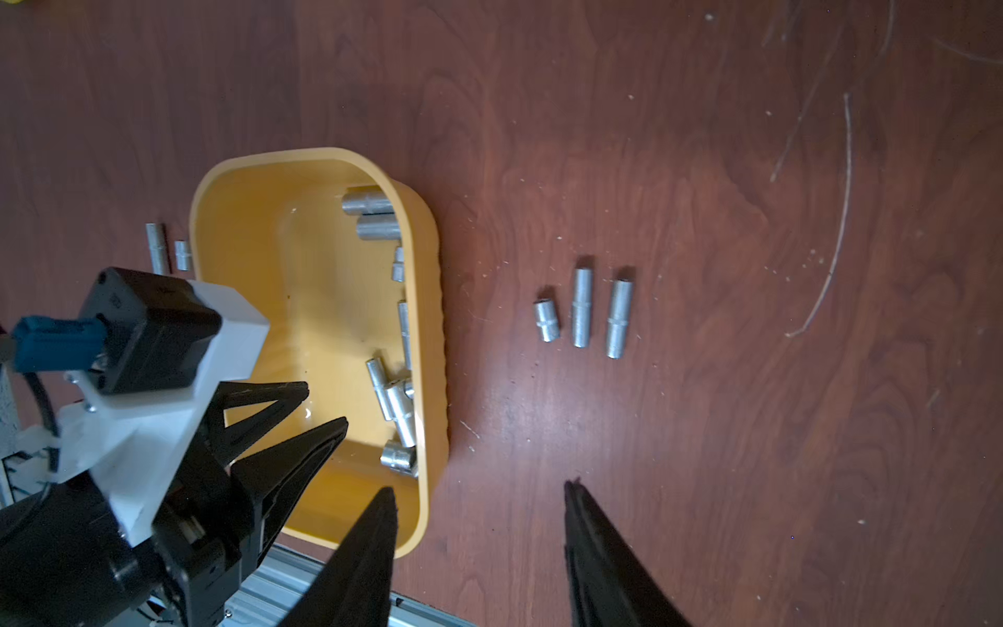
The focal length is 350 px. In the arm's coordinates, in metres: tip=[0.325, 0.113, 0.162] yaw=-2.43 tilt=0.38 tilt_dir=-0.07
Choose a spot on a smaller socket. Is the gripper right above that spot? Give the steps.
Smaller socket: at (545, 310)
Where the gripper would land: (551, 344)
Error right in the picture ≈ -0.004 m
Error up in the picture ≈ 0.025 m
Picture right, in the arm's axes = (cos(yaw), sin(yaw)) = (cos(-2.43), sin(-2.43)) = (-0.757, -0.653)
Picture up, in the arm's axes = (-sin(yaw), cos(yaw)) = (0.653, -0.757)
Move = error right · picture right + error up · picture up = -0.004 · (-0.757, -0.653) + 0.025 · (0.653, -0.757) = (0.019, -0.016) m
Target = tip + move = (0.325, 0.113) + (0.019, -0.016) = (0.344, 0.097) m
Length of the move = √(0.019² + (-0.016)²) = 0.025 m
Lined up (within 0.02 m)? 0.025 ≥ 0.02, so no
